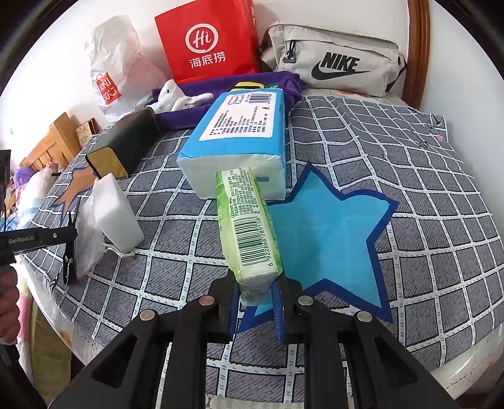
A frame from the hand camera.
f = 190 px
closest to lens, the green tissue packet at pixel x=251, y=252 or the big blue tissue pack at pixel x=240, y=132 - The green tissue packet.
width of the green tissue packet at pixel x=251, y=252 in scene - 3 cm.
